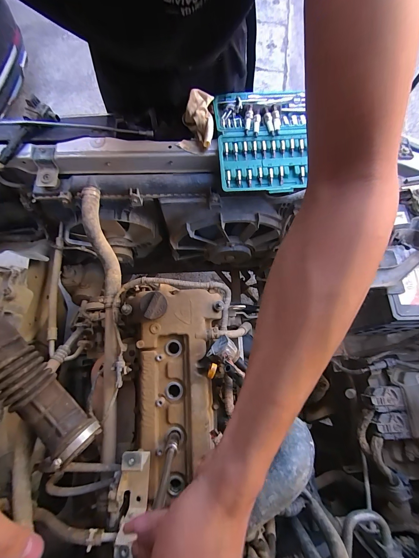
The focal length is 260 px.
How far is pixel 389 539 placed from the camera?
440 millimetres

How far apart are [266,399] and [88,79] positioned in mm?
2884

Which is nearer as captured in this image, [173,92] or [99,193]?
[173,92]

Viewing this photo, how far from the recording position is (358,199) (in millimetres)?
195

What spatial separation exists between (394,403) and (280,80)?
2.491 metres

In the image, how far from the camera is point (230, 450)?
0.644 feet

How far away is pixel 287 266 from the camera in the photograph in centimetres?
22.6

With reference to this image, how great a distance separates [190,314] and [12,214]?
2.258 feet

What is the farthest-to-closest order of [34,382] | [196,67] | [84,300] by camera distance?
[84,300] > [196,67] > [34,382]

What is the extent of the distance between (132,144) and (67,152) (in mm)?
138

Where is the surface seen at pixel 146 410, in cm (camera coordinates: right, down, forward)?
(-11.9, 24.9, 48.8)

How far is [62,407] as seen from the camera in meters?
0.448

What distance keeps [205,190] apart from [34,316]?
0.603 meters

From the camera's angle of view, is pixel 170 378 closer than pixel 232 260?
Yes

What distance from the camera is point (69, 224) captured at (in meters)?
0.680

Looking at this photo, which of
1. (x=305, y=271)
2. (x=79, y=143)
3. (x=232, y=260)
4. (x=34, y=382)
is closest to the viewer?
(x=305, y=271)

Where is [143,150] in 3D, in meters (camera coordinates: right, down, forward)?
(-0.145, -0.285, 0.573)

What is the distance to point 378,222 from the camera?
0.191 m

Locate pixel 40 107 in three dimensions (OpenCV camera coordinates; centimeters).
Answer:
(-35.6, -36.0, 54.5)

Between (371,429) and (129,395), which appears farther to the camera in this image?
(129,395)

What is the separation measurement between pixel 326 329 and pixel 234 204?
46.5 centimetres

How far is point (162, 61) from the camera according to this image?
0.376m

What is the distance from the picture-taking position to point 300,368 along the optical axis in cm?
19.2
